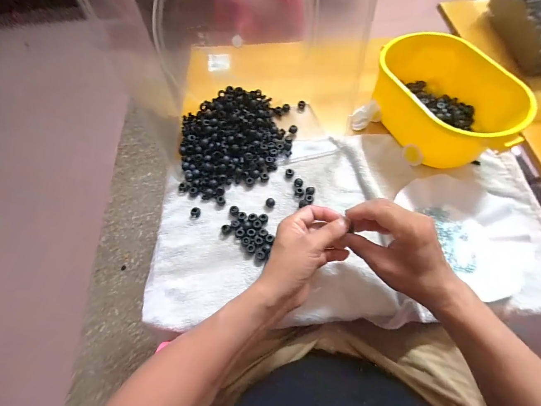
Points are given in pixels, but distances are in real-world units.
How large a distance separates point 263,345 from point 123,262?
2.326ft

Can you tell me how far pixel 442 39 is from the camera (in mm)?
448

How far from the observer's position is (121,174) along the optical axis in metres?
1.037

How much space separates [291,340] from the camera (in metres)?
0.372

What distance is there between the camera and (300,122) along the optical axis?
1.700 feet

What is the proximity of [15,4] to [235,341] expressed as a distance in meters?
0.458

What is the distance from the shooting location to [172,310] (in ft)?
1.155

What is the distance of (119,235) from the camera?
3.062 ft

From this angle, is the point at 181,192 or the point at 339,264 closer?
the point at 339,264

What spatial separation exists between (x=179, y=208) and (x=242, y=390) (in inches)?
10.86

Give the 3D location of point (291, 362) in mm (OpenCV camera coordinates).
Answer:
(28, 221, 360)

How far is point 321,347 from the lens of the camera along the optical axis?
36.2 cm

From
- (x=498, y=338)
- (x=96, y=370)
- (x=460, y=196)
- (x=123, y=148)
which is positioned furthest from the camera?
(x=123, y=148)

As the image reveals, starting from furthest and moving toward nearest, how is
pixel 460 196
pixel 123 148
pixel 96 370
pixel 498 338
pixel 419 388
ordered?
pixel 123 148 → pixel 96 370 → pixel 460 196 → pixel 419 388 → pixel 498 338

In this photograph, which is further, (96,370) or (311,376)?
(96,370)

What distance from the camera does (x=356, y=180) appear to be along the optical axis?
438mm

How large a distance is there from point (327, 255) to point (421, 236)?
12.4cm

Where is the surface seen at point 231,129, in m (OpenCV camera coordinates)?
(-0.067, -0.127, 0.449)

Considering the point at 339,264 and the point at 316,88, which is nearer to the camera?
the point at 339,264

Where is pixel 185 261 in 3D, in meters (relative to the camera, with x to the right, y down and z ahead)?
(-0.126, 0.087, 0.384)

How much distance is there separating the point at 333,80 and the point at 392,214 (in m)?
0.335

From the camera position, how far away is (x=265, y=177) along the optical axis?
442 mm

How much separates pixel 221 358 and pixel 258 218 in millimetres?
192
